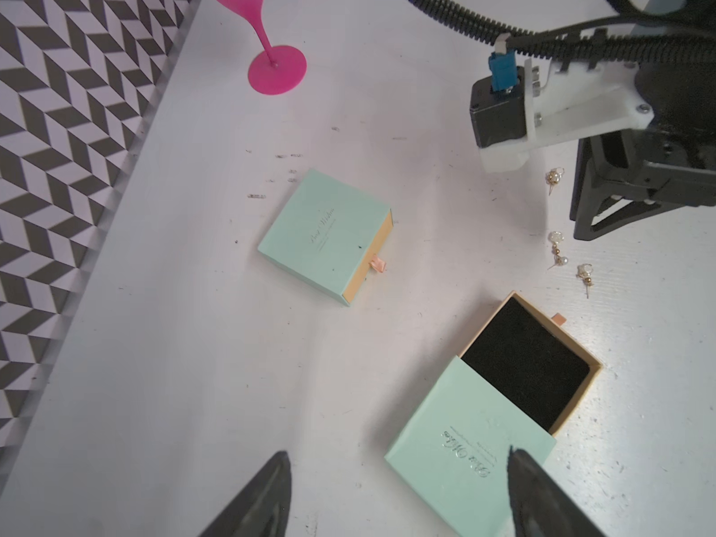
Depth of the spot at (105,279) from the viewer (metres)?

0.345 m

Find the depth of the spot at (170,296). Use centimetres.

32.5 cm

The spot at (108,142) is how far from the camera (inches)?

14.7 in

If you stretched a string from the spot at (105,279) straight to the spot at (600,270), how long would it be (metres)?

0.505 m

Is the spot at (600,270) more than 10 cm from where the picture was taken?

Yes

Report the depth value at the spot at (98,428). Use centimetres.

29.3 cm

